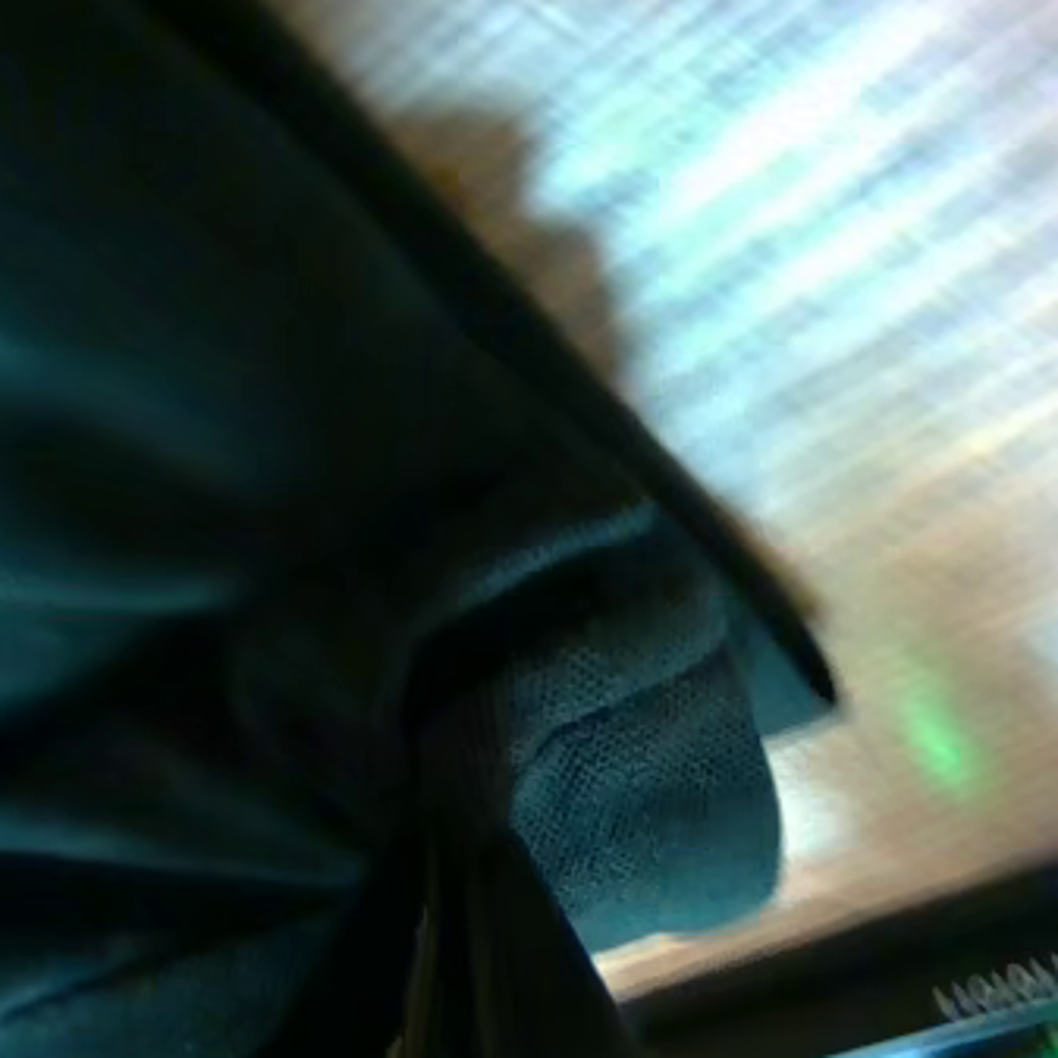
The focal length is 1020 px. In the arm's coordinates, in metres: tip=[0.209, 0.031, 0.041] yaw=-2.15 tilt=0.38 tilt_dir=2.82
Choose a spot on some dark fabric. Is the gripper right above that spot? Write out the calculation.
Dark fabric: pixel (42, 550)
Spot straight below the gripper: (420, 591)
Error right in the picture: about -0.044 m
Error up in the picture: about 0.002 m
Picture right, in the arm's axes = (cos(yaw), sin(yaw)) = (cos(-2.15), sin(-2.15)) = (-0.547, -0.837)
Picture up, in the arm's axes = (-sin(yaw), cos(yaw)) = (0.837, -0.547)
Move = error right * picture right + error up * picture up = -0.044 * (-0.547, -0.837) + 0.002 * (0.837, -0.547) = (0.026, 0.036) m
Target = tip + move = (0.209, 0.031) + (0.026, 0.036) = (0.235, 0.067) m
Length of the move = sqrt(0.026^2 + 0.036^2) = 0.044 m
Lined up (within 0.02 m)? 0.044 >= 0.02, so no
